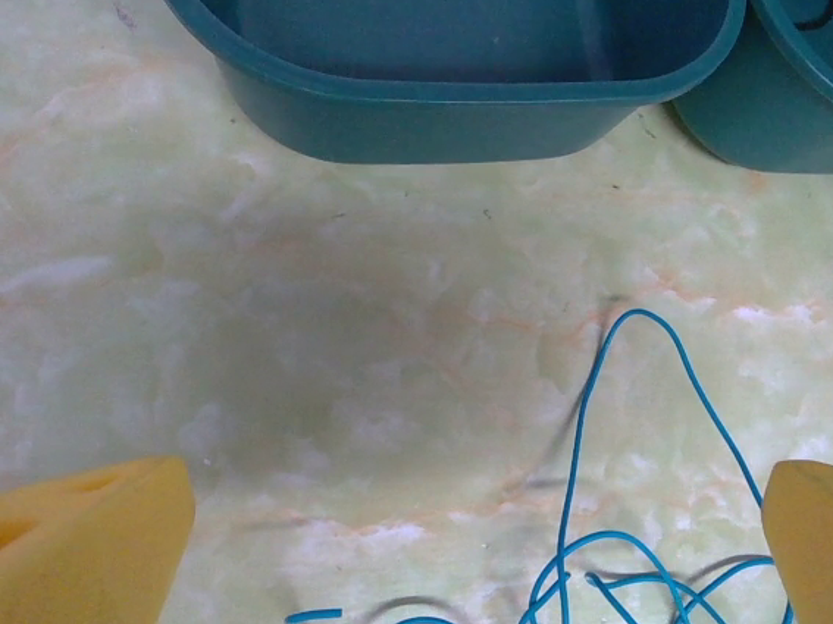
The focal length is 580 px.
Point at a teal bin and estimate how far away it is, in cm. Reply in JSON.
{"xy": [390, 41], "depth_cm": 20.7}
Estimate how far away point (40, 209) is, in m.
0.168
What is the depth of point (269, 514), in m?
0.163
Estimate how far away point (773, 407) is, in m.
0.212
